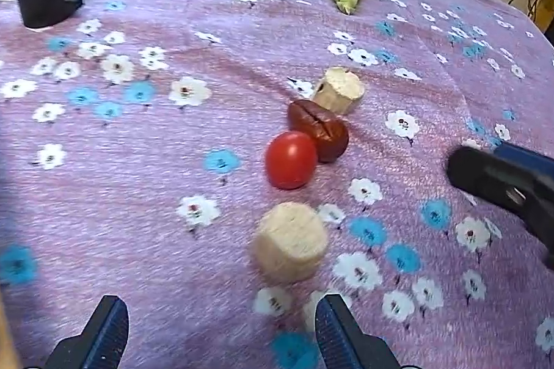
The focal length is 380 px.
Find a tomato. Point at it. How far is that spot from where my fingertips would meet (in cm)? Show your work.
Where the fingertips would meet: pixel (220, 303), depth: about 13.1 cm
Tomato: pixel (292, 153), depth: about 19.8 cm
Ahead = object depth - fingertip depth = 19.8 - 13.1 = 6.7 cm
Right of the fingertips: about 3.8 cm
Down from the fingertips: about -6.2 cm
Total distance = sqrt(ahead^2 + right^2 + down^2) = sqrt(6.7^2 + 3.8^2 + (-6.2)^2) = 9.9 cm
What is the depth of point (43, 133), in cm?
22.4
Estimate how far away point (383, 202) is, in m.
0.216
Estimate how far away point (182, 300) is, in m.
0.174
